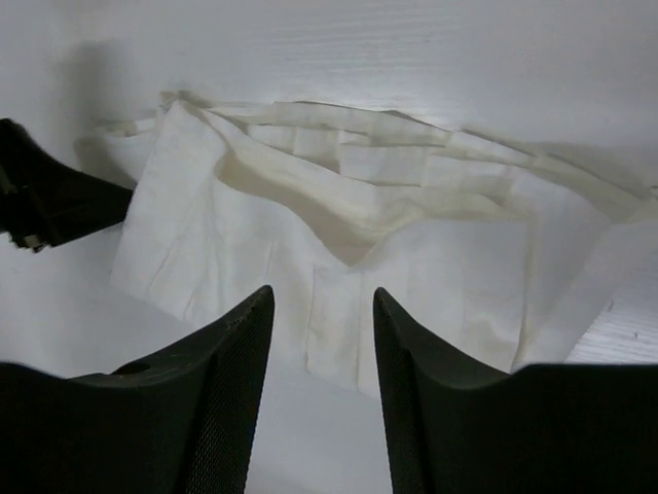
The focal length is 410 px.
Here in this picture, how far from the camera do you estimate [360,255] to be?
0.300 m

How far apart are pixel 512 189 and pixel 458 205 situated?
0.034 metres

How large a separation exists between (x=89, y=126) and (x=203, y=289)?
184mm

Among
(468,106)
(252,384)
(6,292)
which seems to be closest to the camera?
(252,384)

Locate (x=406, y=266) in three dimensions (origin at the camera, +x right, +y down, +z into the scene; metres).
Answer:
(0.049, 0.016, 0.289)

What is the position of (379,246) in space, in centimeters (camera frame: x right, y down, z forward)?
(3.0, 0.2, 29.2)

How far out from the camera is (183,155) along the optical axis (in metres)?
0.333

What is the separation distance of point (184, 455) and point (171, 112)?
319 mm

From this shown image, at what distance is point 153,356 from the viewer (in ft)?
0.282

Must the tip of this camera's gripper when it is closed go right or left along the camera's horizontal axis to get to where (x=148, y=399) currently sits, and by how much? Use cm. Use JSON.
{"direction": "left", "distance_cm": 1.9}

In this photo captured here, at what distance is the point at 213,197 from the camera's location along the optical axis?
0.332 metres

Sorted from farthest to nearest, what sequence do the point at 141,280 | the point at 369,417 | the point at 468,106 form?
the point at 141,280, the point at 369,417, the point at 468,106

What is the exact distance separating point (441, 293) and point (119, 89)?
0.315 meters

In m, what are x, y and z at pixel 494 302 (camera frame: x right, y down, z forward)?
(0.105, 0.039, 0.272)

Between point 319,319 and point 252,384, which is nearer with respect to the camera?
point 252,384

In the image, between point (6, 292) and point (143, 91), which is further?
point (6, 292)

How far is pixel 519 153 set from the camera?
0.789 feet

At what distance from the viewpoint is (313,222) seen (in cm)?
30.5

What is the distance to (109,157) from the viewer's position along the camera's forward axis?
0.370m

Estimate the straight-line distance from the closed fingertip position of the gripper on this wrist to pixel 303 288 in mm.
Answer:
177

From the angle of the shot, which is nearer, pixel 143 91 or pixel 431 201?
pixel 431 201

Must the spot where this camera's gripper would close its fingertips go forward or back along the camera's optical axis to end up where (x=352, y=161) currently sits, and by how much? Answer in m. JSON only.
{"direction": "forward", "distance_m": 0.132}

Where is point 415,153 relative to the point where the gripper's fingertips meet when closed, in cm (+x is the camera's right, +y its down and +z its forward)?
(5.7, -7.8, 11.4)

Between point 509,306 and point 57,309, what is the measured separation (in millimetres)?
499

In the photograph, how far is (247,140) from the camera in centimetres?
30.7

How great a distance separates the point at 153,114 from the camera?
0.337m

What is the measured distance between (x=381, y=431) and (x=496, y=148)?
24.5 centimetres
